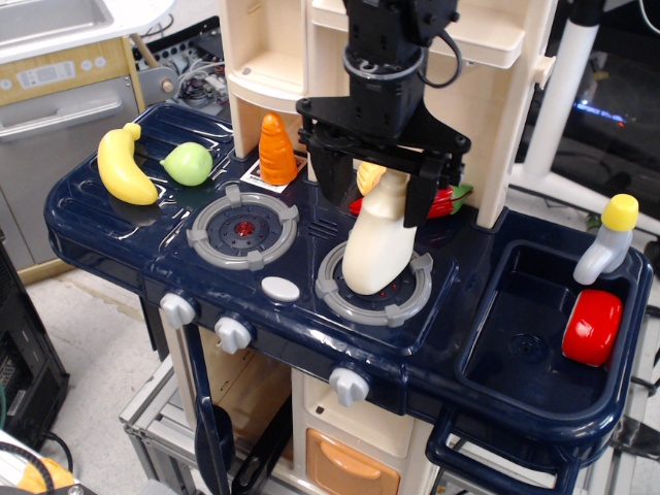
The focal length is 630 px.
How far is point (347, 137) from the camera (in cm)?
36.9
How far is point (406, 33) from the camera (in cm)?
29.6
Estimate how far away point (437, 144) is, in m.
0.336
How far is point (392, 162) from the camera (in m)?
0.362
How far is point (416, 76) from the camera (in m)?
0.335
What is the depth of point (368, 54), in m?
0.306
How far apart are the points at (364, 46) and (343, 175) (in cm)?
11.3
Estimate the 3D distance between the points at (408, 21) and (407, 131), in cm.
6.7
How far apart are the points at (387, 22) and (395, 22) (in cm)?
0.4
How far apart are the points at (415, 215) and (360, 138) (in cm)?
5.6
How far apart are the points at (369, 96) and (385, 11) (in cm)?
5.1
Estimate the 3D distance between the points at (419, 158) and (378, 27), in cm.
8.8
